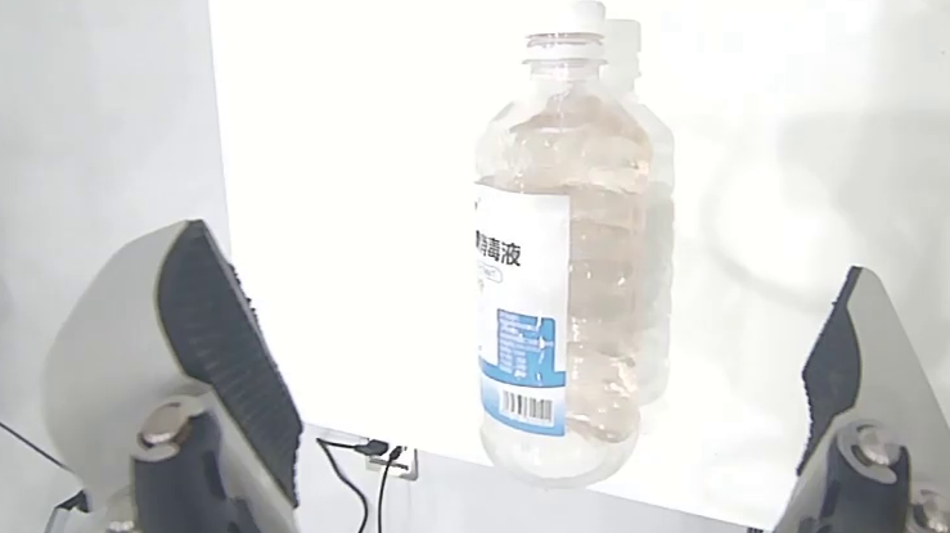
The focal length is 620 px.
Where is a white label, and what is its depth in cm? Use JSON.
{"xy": [521, 235], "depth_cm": 21.0}
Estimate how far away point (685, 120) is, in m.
0.245
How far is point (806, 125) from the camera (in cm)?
23.1
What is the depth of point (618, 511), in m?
0.997
